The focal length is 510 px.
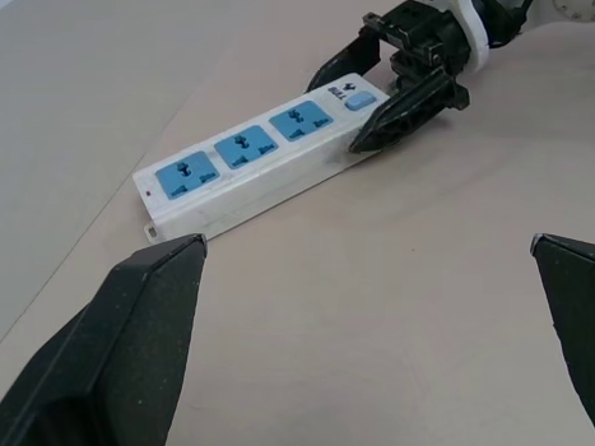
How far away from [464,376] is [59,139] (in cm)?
36.7

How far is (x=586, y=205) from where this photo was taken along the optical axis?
0.277 m

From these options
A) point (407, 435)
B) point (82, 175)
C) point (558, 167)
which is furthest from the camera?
point (82, 175)

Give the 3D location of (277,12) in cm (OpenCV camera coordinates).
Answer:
(-2.1, -21.9, 51.8)

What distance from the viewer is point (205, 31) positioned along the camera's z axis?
0.517 m

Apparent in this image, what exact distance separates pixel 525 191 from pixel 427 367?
0.423ft

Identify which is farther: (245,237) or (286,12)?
(286,12)

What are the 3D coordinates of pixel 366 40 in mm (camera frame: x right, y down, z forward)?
(51, -135, 366)

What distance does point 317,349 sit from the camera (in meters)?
0.248

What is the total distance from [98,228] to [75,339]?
29.2 cm

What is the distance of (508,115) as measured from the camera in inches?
13.32

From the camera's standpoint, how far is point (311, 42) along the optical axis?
46.0cm

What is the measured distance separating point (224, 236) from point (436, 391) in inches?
6.07

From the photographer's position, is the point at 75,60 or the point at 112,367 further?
the point at 75,60

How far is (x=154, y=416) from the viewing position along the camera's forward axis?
75 mm

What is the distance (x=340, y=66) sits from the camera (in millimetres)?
373

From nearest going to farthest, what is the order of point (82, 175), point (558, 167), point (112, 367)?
point (112, 367) < point (558, 167) < point (82, 175)

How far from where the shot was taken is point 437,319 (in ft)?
0.810

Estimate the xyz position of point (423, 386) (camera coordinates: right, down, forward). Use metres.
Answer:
(0.057, 0.074, 0.226)

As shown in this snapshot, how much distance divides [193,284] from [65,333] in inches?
1.24

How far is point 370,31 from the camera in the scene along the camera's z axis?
361mm

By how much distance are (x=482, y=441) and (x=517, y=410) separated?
0.069 ft

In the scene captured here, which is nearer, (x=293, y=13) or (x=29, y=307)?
(x=29, y=307)
